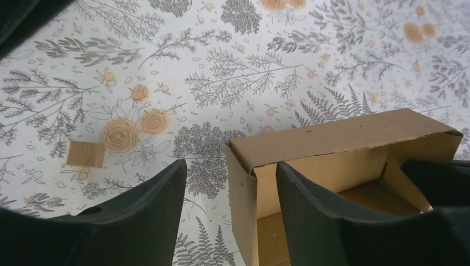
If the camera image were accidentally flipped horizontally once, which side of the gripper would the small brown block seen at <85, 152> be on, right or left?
Right
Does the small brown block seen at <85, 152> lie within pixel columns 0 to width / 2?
Yes
